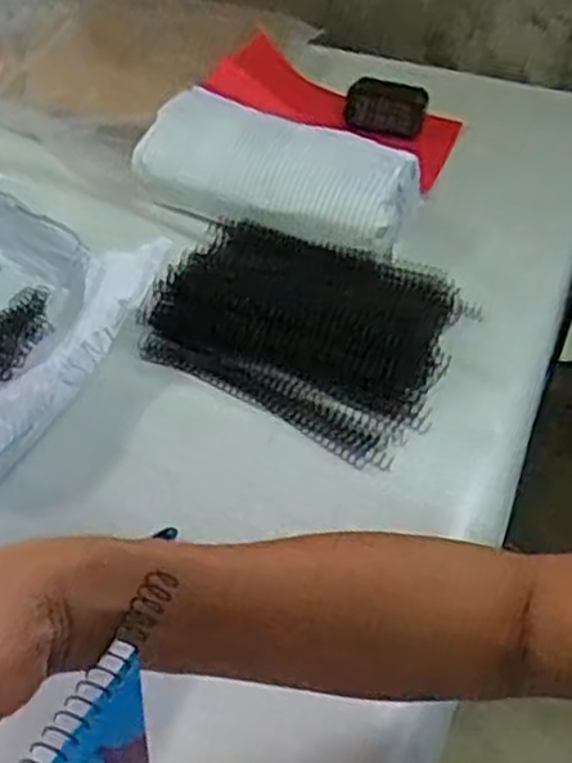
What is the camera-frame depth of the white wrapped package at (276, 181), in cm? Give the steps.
Edge pixels: (144, 134), (407, 216)
Physical size across the line of sight: about 25.2 cm
Apparent size = sqrt((407 - 144)^2 + (216 - 134)^2) = 275 px
Focal length: about 860 px
Distance = focal length * physical size / apparent size = 860 * 25.2 / 275 = 78.8 cm
